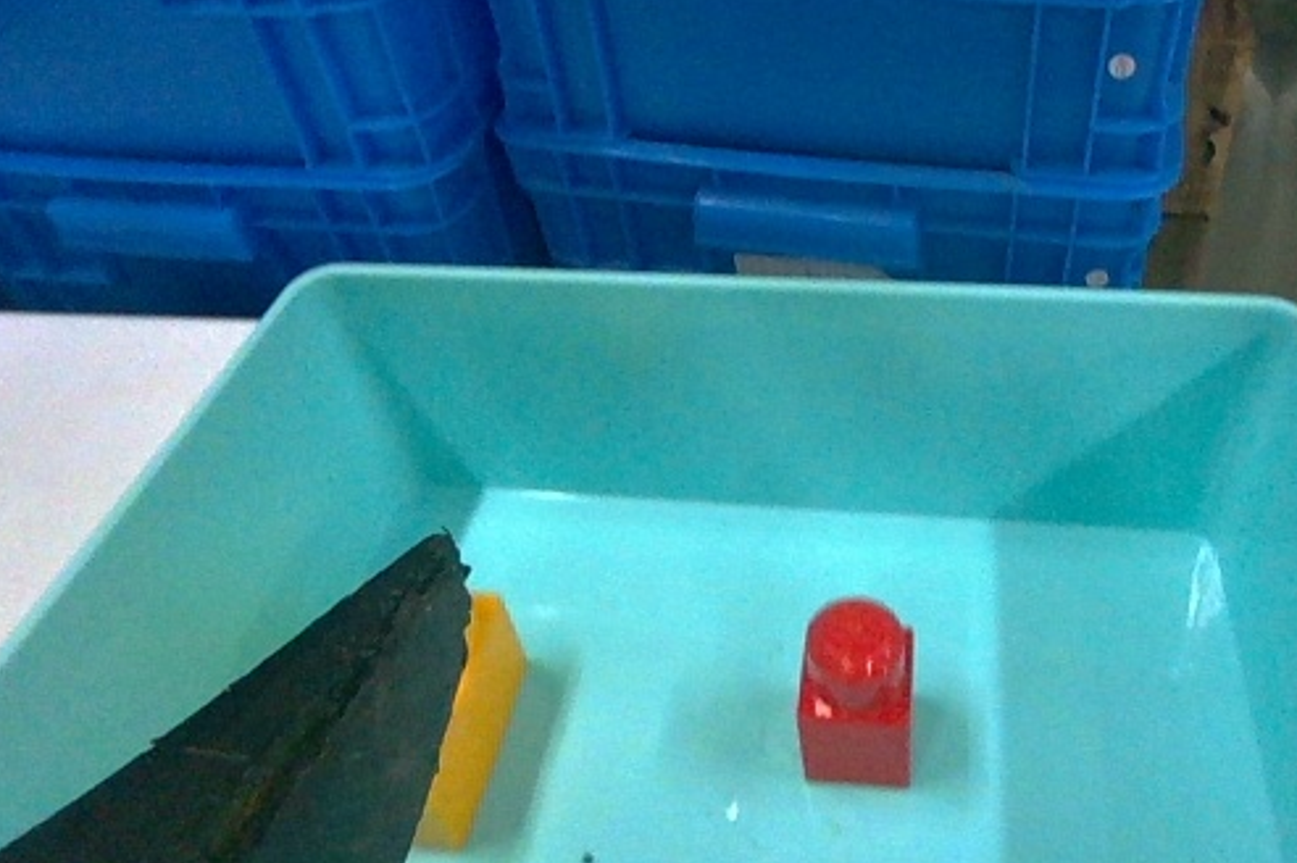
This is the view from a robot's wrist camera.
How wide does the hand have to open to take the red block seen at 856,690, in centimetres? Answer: 3.0 cm or so.
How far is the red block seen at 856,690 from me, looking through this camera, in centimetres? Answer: About 27.6 cm.
